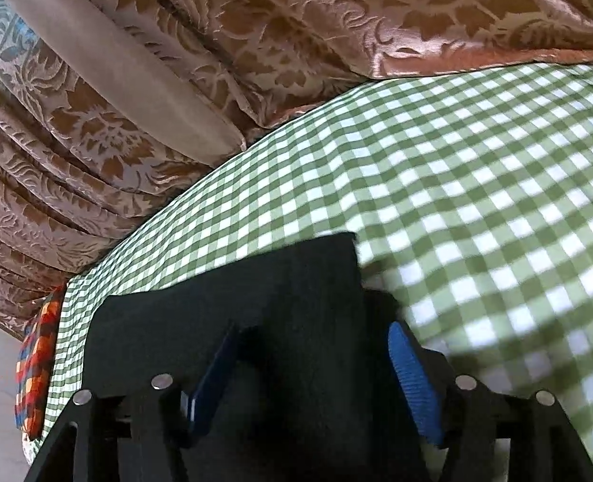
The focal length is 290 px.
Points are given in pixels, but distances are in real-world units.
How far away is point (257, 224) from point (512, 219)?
234 mm

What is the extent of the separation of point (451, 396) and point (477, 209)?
15.5 cm

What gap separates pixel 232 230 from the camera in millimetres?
318

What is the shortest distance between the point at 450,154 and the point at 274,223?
0.176 meters

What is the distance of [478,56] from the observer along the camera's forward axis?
249 millimetres

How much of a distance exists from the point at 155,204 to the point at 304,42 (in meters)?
0.374

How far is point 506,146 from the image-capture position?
0.622ft

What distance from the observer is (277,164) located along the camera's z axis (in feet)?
1.119

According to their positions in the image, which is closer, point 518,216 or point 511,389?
point 511,389

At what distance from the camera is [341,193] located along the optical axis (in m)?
0.259

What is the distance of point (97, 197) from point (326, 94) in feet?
1.396

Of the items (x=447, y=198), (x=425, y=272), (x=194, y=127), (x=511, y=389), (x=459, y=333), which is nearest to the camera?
(x=511, y=389)

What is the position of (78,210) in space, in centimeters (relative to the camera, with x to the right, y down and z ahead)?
(-42.2, -6.4, 44.4)

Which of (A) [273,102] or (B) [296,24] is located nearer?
(B) [296,24]

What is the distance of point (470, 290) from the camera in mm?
147

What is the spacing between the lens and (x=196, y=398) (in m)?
0.073

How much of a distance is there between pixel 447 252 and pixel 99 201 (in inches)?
21.20

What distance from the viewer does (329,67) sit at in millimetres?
351

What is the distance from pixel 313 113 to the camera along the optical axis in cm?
37.5

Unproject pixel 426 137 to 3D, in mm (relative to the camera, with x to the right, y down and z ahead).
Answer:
(121, -99, 244)

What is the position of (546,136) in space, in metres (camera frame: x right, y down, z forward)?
(0.212, -0.094, 0.169)

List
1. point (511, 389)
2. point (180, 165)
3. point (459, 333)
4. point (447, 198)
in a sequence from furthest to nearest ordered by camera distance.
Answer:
point (180, 165), point (447, 198), point (459, 333), point (511, 389)

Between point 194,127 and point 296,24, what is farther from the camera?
point 194,127
